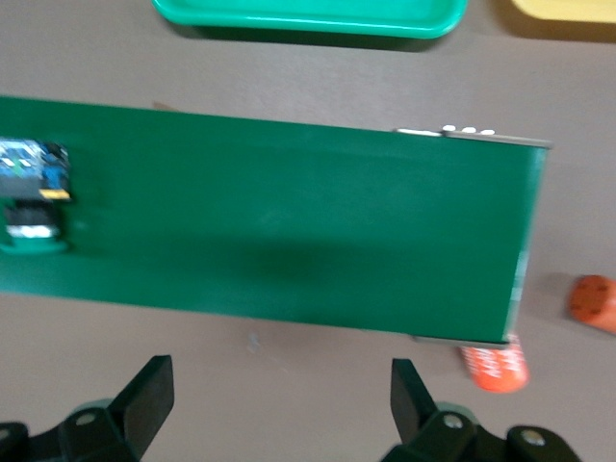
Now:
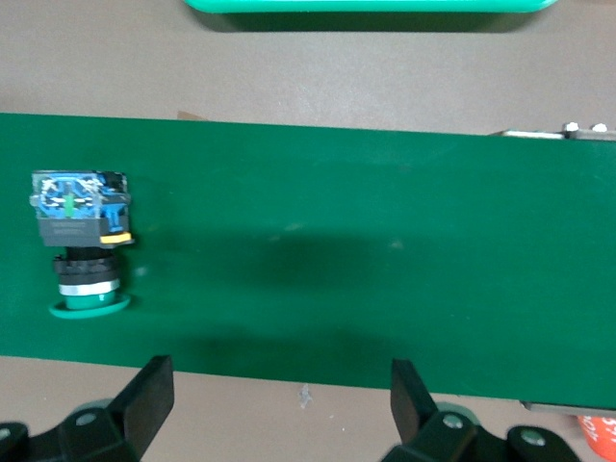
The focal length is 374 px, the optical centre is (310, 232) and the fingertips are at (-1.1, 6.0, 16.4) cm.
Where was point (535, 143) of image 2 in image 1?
[420, 139]
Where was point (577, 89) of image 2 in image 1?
[472, 100]
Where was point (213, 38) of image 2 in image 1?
[183, 43]
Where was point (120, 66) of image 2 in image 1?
[105, 62]
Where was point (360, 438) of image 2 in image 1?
[301, 378]
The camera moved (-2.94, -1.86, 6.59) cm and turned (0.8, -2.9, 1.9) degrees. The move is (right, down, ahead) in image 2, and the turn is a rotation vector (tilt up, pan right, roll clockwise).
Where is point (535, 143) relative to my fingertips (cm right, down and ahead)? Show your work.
Same point in image 1: (420, 139)
Lens distortion: small
With the camera's turn undone = (420, 139) rotated by (-0.8, 2.9, -1.9) degrees = (437, 139)
Shift in x = 437 - 535 = -98 px
Pixels from centre = 437 - 310 = 127 px
Depth = (focal length * move right - pixels from centre * move ahead) / shift = (374 * (-2.94) - 127 * 6.59) / (-98) = (-1099.56 - 836.93) / (-98) = -1936.49 / (-98) = 19.8 cm
Right of the camera ~ 12.1 cm
Down from the camera ~ -4.8 cm
Offset = (right, down, depth) - fingertips = (12.1, -4.8, 19.8) - (-1.1, 6.0, 16.4) = (13.2, -10.8, 3.4) cm
Is that point where the fingertips would close? no
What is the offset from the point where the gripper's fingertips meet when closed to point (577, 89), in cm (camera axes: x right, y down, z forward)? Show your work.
Same point in image 1: (472, 100)
Lens distortion: small
With the camera's turn undone = (472, 100) rotated by (-0.8, 2.9, -1.9) degrees = (490, 97)
Shift in x = 490 - 577 = -87 px
Pixels from centre = 490 - 310 = 180 px
Depth = (focal length * move right - pixels from centre * move ahead) / shift = (374 * (-2.94) - 180 * 6.59) / (-87) = (-1099.56 - 1186.2) / (-87) = -2285.76 / (-87) = 26.3 cm
Right of the camera ~ 19.1 cm
Down from the camera ~ -10.2 cm
Offset = (right, down, depth) - fingertips = (19.1, -10.2, 26.3) - (-1.1, 6.0, 16.4) = (20.2, -16.2, 9.9) cm
Is that point where the fingertips would close? no
